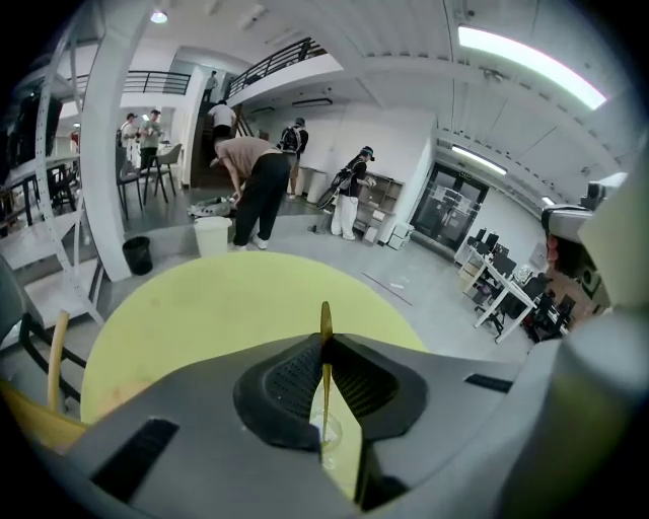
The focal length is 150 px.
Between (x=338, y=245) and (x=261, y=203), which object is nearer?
(x=261, y=203)

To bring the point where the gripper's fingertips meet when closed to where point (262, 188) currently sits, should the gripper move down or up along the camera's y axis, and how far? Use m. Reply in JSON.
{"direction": "up", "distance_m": 0.635}

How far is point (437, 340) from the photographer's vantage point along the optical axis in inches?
48.70

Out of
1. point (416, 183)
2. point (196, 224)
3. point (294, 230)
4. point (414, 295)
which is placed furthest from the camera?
point (416, 183)

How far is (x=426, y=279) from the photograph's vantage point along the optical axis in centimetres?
235.2

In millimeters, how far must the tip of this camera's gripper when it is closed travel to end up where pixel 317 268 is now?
336

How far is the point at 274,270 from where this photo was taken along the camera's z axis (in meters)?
0.39

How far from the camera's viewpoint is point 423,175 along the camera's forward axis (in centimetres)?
303.0

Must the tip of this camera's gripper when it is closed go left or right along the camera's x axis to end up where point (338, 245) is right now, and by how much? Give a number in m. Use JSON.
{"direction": "right", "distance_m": 0.204}

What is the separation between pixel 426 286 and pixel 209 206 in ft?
10.14

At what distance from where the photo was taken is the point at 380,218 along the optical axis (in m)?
2.65

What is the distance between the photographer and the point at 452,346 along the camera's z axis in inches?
47.13

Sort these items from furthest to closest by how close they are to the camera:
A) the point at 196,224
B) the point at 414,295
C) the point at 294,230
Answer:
1. the point at 294,230
2. the point at 414,295
3. the point at 196,224

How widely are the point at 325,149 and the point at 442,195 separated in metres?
3.90

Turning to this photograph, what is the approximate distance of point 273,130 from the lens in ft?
12.22

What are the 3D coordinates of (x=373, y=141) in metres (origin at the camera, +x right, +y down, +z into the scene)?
(0.969, -2.352, 2.537)

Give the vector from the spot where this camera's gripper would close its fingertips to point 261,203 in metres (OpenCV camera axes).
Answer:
(-0.563, -0.539, 1.121)

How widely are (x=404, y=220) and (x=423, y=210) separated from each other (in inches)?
67.38

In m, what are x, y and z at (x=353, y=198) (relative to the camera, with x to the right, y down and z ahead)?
(0.473, -1.020, 2.436)

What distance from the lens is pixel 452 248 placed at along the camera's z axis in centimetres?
419.5

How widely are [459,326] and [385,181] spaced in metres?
2.72

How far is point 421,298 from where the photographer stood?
1.81 m

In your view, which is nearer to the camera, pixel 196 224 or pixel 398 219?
pixel 196 224

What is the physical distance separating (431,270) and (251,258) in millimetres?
3422

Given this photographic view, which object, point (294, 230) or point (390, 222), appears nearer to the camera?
point (294, 230)

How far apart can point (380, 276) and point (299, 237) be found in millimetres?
1318

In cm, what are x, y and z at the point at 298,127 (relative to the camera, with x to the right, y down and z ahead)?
(-50.3, -251.6, 236.3)
